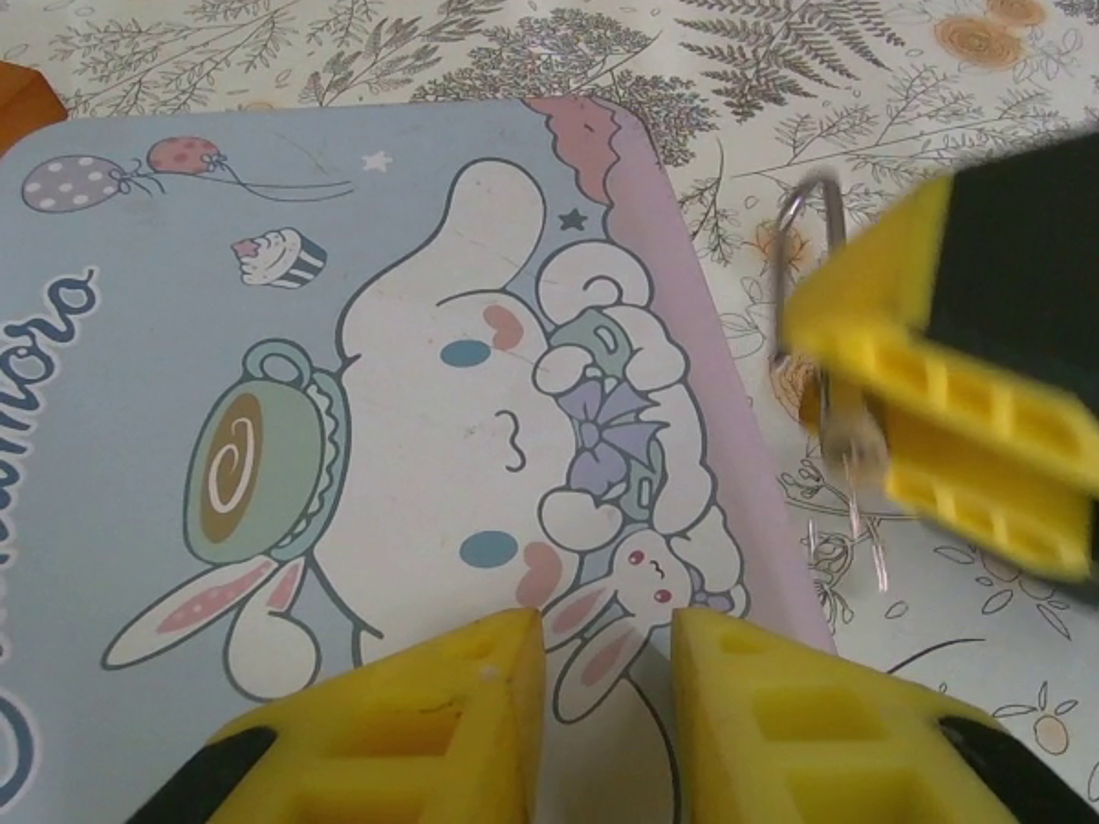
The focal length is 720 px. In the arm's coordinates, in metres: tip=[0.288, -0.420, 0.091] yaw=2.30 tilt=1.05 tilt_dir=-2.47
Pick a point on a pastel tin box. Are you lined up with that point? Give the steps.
Pastel tin box: at (369, 367)
Going straight down, the gripper lands at: (600, 660)
Offset right in the image ≈ -0.039 m
Offset up in the image ≈ 0.045 m
Image right, in the arm's axes = (cos(yaw), sin(yaw)) = (cos(2.30), sin(2.30)) = (-0.666, 0.746)
Image up, in the arm's axes = (-sin(yaw), cos(yaw)) = (-0.746, -0.666)
Move = offset right × image right + offset up × image up = -0.039 × (-0.666, 0.746) + 0.045 × (-0.746, -0.666) = (-0.008, -0.059) m
Target = tip + move = (0.288, -0.420) + (-0.008, -0.059) = (0.280, -0.479) m
Length of the move = √((-0.008)² + (-0.059)²) = 0.060 m
Lined up (within 0.02 m)? 0.060 ≥ 0.02, so no
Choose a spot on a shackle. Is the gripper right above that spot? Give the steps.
Shackle: at (805, 220)
Going straight down, the gripper lands at: (600, 660)
Offset right in the image ≈ 0.080 m
Offset up in the image ≈ 0.165 m
Image right, in the arm's axes = (cos(yaw), sin(yaw)) = (cos(2.30), sin(2.30)) = (-0.666, 0.746)
Image up, in the arm's axes = (-sin(yaw), cos(yaw)) = (-0.746, -0.666)
Move = offset right × image right + offset up × image up = 0.080 × (-0.666, 0.746) + 0.165 × (-0.746, -0.666) = (-0.176, -0.050) m
Target = tip + move = (0.288, -0.420) + (-0.176, -0.050) = (0.112, -0.470) m
Length of the move = √((-0.176)² + (-0.050)²) = 0.183 m
Lined up (within 0.02 m)? 0.183 ≥ 0.02, so no
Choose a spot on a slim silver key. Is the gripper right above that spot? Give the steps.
Slim silver key: at (847, 449)
Going straight down, the gripper lands at: (600, 660)
Offset right in the image ≈ 0.057 m
Offset up in the image ≈ 0.051 m
Image right, in the arm's axes = (cos(yaw), sin(yaw)) = (cos(2.30), sin(2.30)) = (-0.666, 0.746)
Image up, in the arm's axes = (-sin(yaw), cos(yaw)) = (-0.746, -0.666)
Move = offset right × image right + offset up × image up = 0.057 × (-0.666, 0.746) + 0.051 × (-0.746, -0.666) = (-0.076, 0.009) m
Target = tip + move = (0.288, -0.420) + (-0.076, 0.009) = (0.212, -0.411) m
Length of the move = √((-0.076)² + 0.009²) = 0.077 m
Lined up (within 0.02 m)? 0.077 ≥ 0.02, so no
